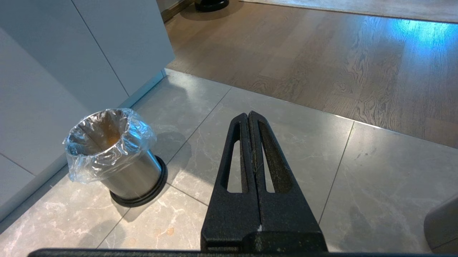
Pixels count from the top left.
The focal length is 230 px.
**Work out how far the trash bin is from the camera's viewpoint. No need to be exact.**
roughly 63 centimeters

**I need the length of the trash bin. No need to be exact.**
roughly 34 centimeters

